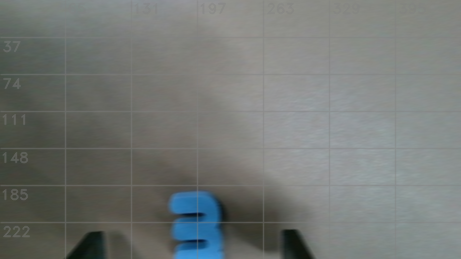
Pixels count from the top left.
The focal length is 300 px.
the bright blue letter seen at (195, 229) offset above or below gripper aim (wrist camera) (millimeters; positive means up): 11
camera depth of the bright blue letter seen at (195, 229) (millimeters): 146
